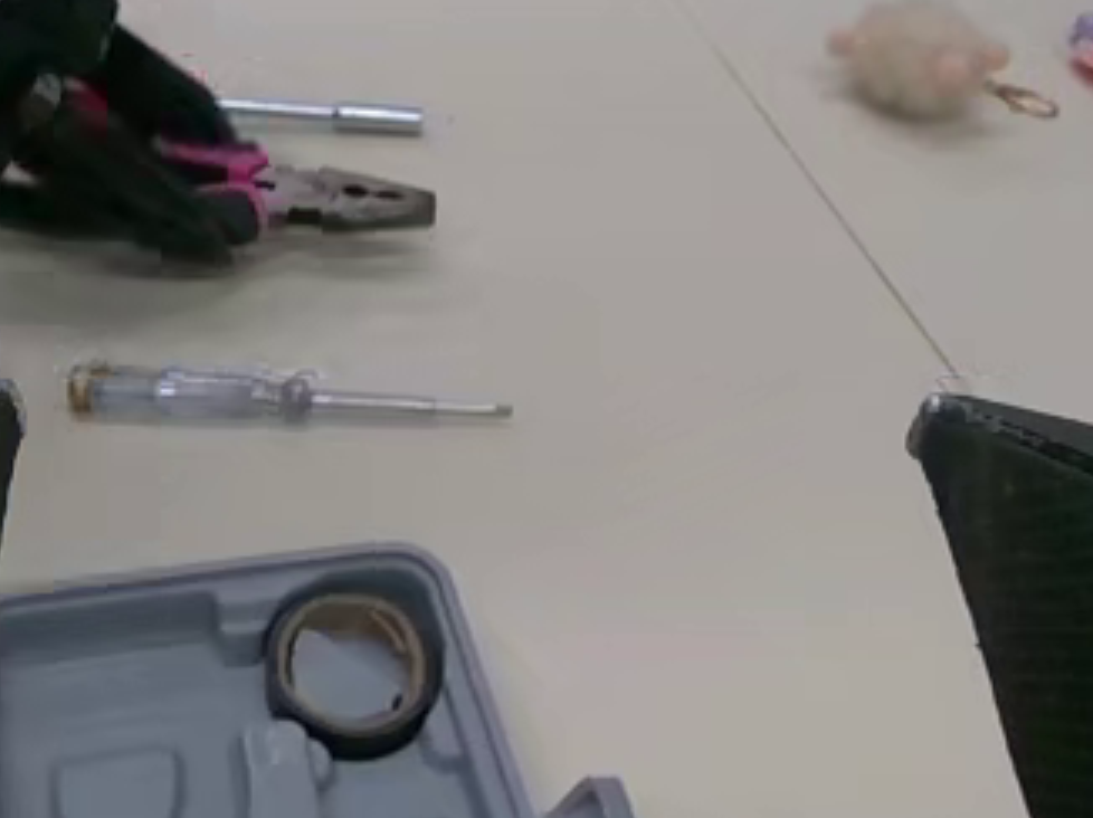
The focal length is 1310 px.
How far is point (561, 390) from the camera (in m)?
0.408
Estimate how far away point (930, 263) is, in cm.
47.6
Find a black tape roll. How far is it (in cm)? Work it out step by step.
Location: (343, 611)
Endpoints: (266, 673), (440, 673)
Span in the image = 440 − 266 = 174 px
Physical span ≈ 4.1 cm
Distance from the camera = focal length × physical span ÷ span in the image = 1310 × 4.1 ÷ 174 = 30.9 cm
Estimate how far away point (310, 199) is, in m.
0.431
